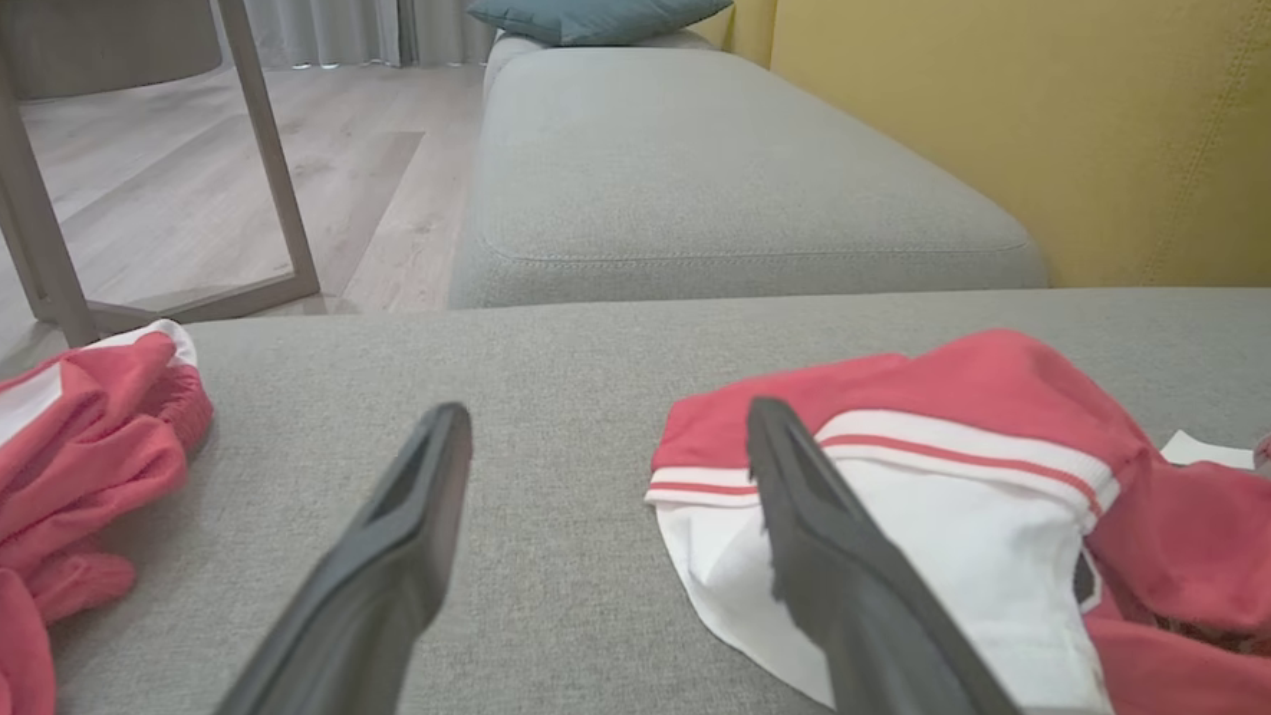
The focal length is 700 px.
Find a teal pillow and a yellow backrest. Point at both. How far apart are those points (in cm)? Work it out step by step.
Teal pillow: pixel (608, 5), depth ≈ 157.9 cm
Yellow backrest: pixel (1182, 33), depth ≈ 55.8 cm
Offset in the image plane ≈ 71.2 cm
Depth offset = 157.9 − 55.8 = 102.1 cm
Straight-line distance = √(offset in the image plane² + depth offset²) = √(71.2² + 102.1²) = 124.5 cm
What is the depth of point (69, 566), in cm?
22.5
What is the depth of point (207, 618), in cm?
23.2
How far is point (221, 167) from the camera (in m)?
1.97
